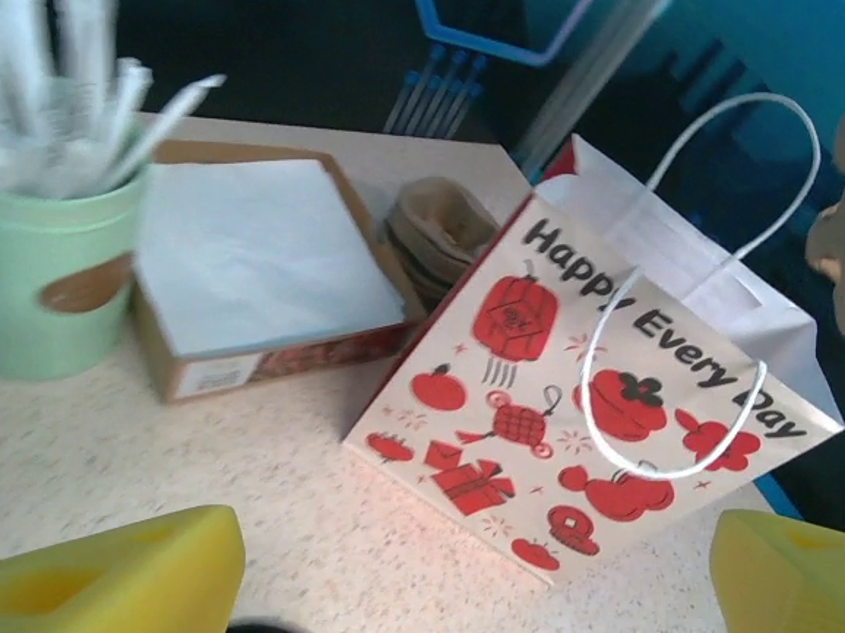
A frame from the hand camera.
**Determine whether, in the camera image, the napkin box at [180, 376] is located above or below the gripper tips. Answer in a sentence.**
In the camera image, the napkin box at [180, 376] is above the gripper tips.

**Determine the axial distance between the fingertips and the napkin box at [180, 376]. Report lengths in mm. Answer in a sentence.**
To be level with the napkin box at [180, 376], the gripper must still advance 244mm.

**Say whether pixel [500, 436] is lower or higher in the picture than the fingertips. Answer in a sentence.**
In the picture, pixel [500, 436] appears higher than the fingertips.

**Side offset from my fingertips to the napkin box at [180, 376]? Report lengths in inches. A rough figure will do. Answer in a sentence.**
Lining my fingers up with the napkin box at [180, 376] takes a sideways move of 8in left.

